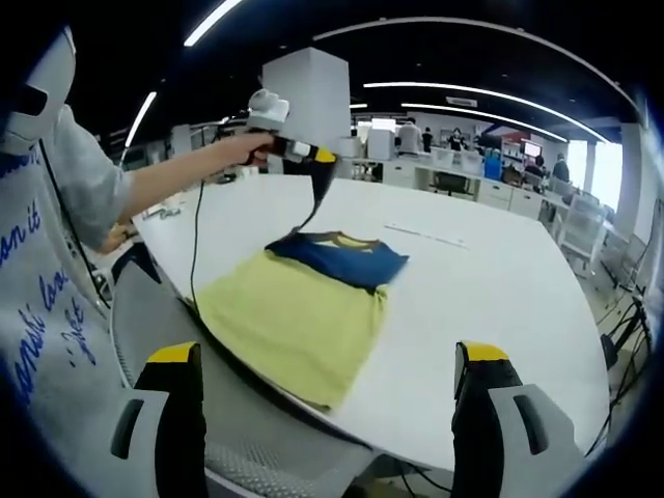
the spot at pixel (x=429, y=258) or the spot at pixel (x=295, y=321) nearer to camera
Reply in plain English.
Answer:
Going with the spot at pixel (x=295, y=321).
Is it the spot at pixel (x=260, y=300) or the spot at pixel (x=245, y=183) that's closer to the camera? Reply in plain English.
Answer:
The spot at pixel (x=260, y=300) is closer.
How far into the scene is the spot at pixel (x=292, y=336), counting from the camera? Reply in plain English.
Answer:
0.324 m or so.
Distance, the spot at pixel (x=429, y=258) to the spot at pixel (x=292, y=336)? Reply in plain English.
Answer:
Straight line: 0.382 m.
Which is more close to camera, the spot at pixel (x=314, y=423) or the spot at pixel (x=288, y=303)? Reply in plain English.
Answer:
Looks like the spot at pixel (x=314, y=423).
